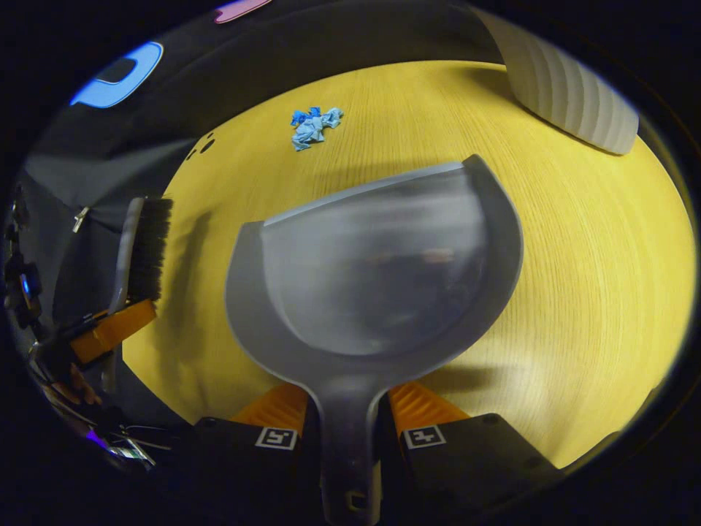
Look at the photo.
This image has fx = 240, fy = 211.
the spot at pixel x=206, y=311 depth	23.0 cm
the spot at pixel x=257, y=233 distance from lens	20.9 cm
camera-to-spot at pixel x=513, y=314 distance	11.7 cm
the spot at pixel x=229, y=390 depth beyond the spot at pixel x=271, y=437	12.0 cm
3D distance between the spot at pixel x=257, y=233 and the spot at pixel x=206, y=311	12.6 cm
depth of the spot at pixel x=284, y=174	26.1 cm
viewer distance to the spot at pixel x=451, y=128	19.3 cm
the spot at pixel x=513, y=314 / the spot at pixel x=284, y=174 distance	28.2 cm
